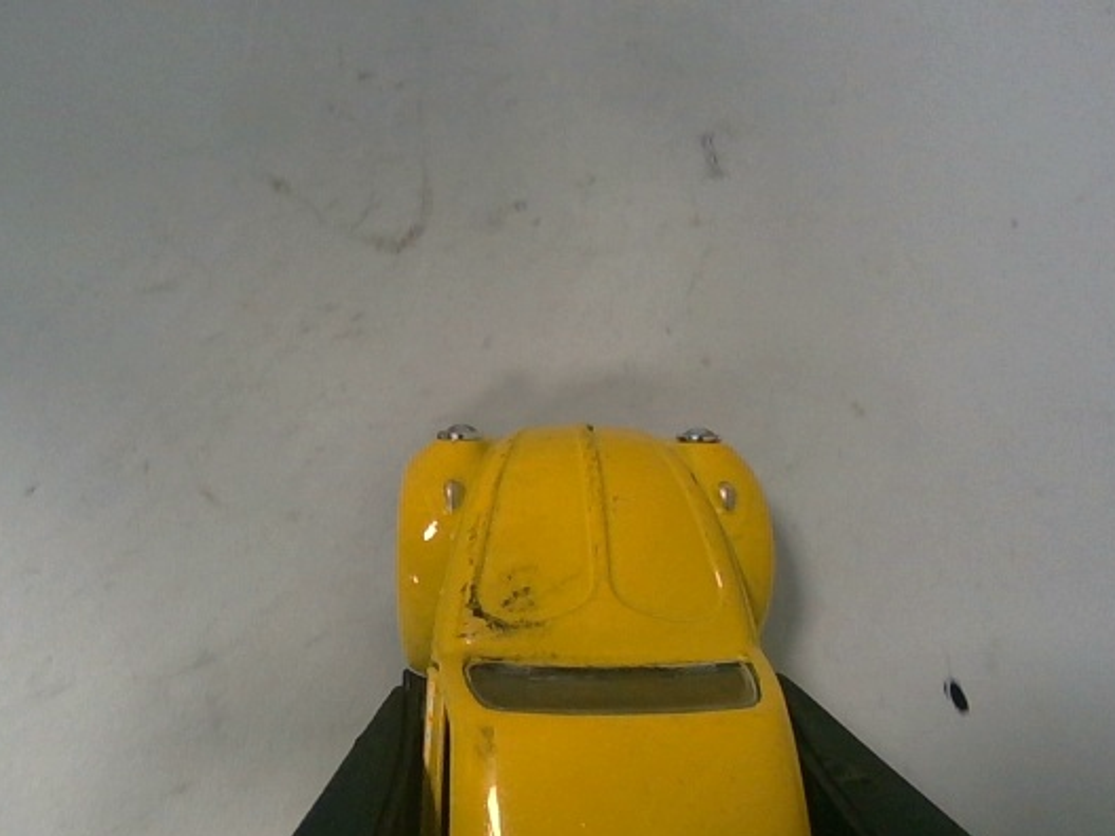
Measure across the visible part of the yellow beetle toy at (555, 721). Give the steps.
True span ≈ 3.6 cm
Opposite edges: (425, 727), (786, 712)
Apparent span = sqrt((786 - 425)^2 + (727 - 712)^2) = 361 px
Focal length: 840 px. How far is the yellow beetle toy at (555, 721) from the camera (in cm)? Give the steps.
Depth = focal length * true span / apparent span = 840 * 3.6 / 361 = 8.4 cm
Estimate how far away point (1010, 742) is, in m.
0.120
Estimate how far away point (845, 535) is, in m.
0.128
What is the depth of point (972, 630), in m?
0.125
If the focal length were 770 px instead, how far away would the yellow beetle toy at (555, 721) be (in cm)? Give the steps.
Depth = focal length * true span / apparent span = 770 * 3.6 / 361 = 7.7 cm
